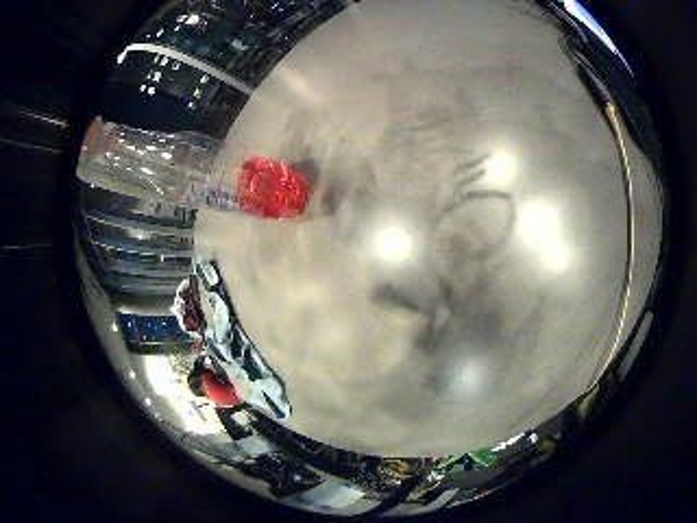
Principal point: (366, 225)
Prompt: Which is closer to where the photo was taken from, the spot at (314,107) or the spot at (488,327)? Tell me briefly.
Response: Looks like the spot at (488,327).

Prompt: Camera distance of the spot at (255,112)? Give it in mm. Tell me briefly.
Response: Looks like 327 millimeters.

Prompt: camera to the spot at (286,349) distance pls
Give it in mm. Answer in a sentence.
Response: The camera is 164 millimeters from the spot at (286,349).

Prompt: How far does the camera sit from the spot at (504,155)? Give it in mm. Tell me briefly.
Response: Maybe 93 millimeters.

Prompt: i need the depth for the spot at (441,203)
Give it in mm. Tell me briefly.
Response: Around 111 millimeters.

Prompt: Guess how far the spot at (473,253) is from the lens. Give it in mm. Answer in a sentence.
Response: It's roughly 97 millimeters from the lens.

